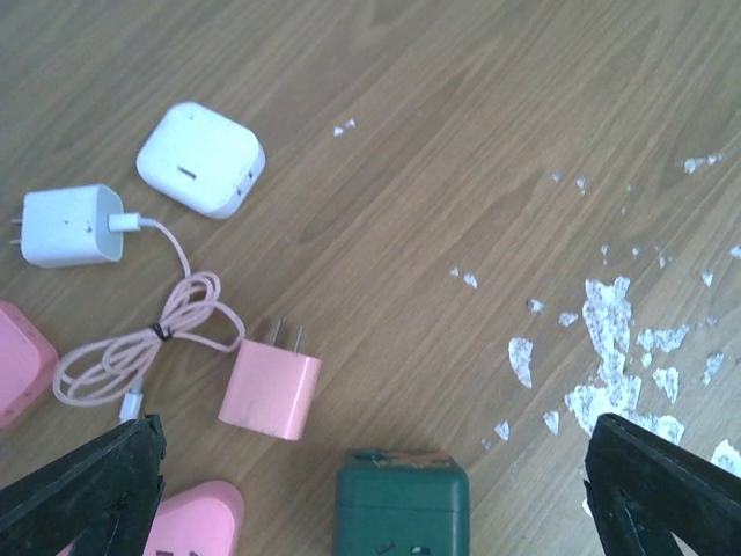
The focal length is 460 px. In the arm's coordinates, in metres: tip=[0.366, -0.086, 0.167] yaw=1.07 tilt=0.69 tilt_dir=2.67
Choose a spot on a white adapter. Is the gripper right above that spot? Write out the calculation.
White adapter: pixel (202, 159)
Where the gripper would land: (380, 414)
Offset right in the image ≈ -0.102 m
Offset up in the image ≈ 0.146 m
Image right, in the arm's axes = (cos(yaw), sin(yaw)) = (cos(1.07), sin(1.07)) = (0.480, 0.877)
Image up, in the arm's axes = (-sin(yaw), cos(yaw)) = (-0.877, 0.480)
Move = offset right · image right + offset up · image up = -0.102 · (0.480, 0.877) + 0.146 · (-0.877, 0.480) = (-0.177, -0.019) m
Target = tip + move = (0.366, -0.086) + (-0.177, -0.019) = (0.189, -0.105) m
Distance to move = √((-0.177)² + (-0.019)²) = 0.178 m
Lined up (within 0.02 m)? 0.178 ≥ 0.02, so no
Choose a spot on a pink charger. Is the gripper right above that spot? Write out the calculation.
Pink charger: pixel (29, 359)
Where the gripper would land: (380, 414)
Offset right in the image ≈ -0.189 m
Offset up in the image ≈ 0.031 m
Image right, in the arm's axes = (cos(yaw), sin(yaw)) = (cos(1.07), sin(1.07)) = (0.480, 0.877)
Image up, in the arm's axes = (-sin(yaw), cos(yaw)) = (-0.877, 0.480)
Move = offset right · image right + offset up · image up = -0.189 · (0.480, 0.877) + 0.031 · (-0.877, 0.480) = (-0.118, -0.151) m
Target = tip + move = (0.366, -0.086) + (-0.118, -0.151) = (0.248, -0.237) m
Distance to move = √((-0.118)² + (-0.151)²) = 0.192 m
Lined up (within 0.02 m)? 0.192 ≥ 0.02, so no
